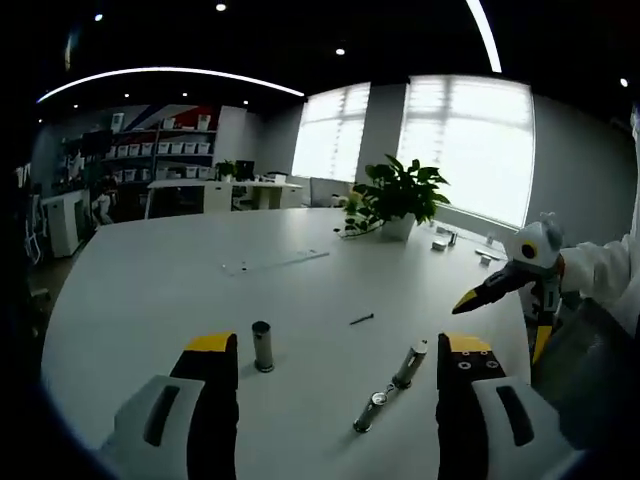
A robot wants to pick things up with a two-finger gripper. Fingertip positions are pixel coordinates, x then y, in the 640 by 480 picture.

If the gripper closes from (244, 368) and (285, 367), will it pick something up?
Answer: No

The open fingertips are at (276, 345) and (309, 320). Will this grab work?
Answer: No

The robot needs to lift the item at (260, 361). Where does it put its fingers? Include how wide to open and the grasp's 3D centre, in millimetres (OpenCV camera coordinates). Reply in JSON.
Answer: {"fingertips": [[244, 347], [281, 346]], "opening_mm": 41, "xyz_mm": [-78, 112, 202]}

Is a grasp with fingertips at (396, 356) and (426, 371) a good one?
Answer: Yes

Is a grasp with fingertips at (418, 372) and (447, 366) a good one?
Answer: No

